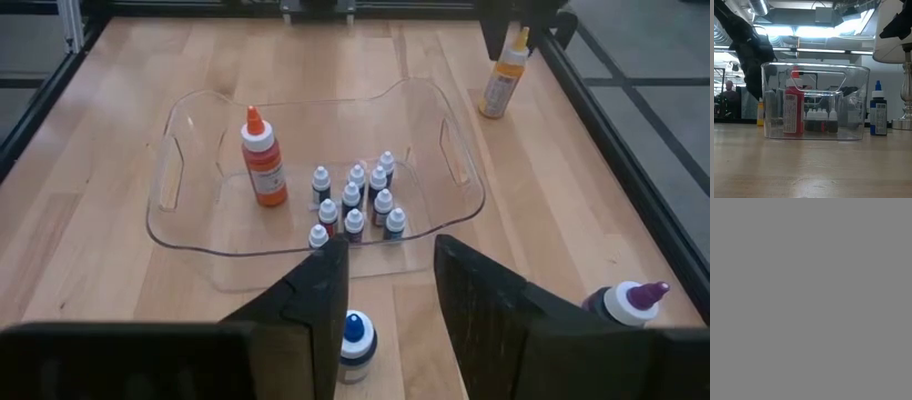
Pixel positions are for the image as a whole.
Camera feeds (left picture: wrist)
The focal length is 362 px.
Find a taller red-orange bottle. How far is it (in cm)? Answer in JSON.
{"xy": [263, 158], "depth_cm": 33.0}
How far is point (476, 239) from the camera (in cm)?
38.2
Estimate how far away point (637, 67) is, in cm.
223.4
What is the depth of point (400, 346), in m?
0.31
